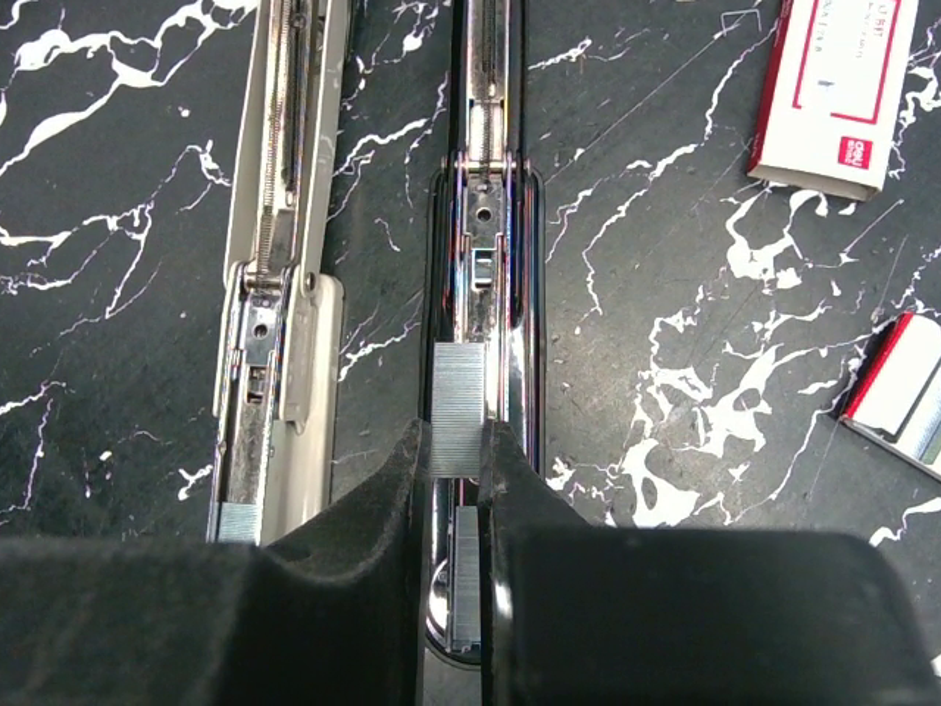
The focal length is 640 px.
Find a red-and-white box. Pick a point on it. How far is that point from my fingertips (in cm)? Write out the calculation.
Where the fingertips would meet: at (460, 435), depth ~ 14.9 cm
Red-and-white box: at (844, 37), depth ~ 19.9 cm
Forward = object depth - fingertip depth = 19.9 - 14.9 = 5.0 cm
Right of the fingertips ~ 11.9 cm
Down from the fingertips ~ -11.9 cm
Distance = sqrt(forward**2 + right**2 + down**2) = sqrt(5.0**2 + 11.9**2 + (-11.9)**2) = 17.6 cm
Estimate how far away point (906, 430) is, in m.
0.191
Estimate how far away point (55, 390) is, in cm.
21.2
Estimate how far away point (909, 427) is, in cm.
19.1
